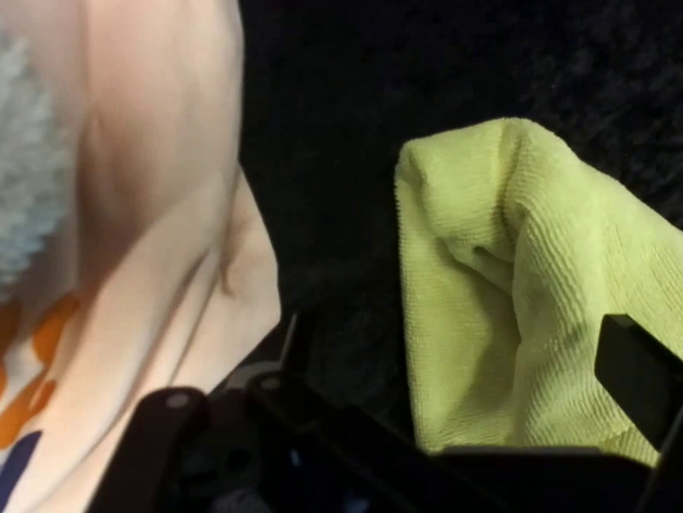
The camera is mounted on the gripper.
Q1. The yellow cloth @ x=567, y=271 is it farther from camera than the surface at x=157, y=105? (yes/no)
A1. Yes.

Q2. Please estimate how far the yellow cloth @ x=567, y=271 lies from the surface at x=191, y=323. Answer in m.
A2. I get 0.124 meters.

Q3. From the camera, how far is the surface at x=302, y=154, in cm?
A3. It's 19.0 centimeters away.

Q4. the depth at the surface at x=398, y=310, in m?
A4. Roughly 0.211 meters.

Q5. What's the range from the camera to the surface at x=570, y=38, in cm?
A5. Its depth is about 20.7 centimeters.

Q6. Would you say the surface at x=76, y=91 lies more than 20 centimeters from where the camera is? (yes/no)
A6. No.

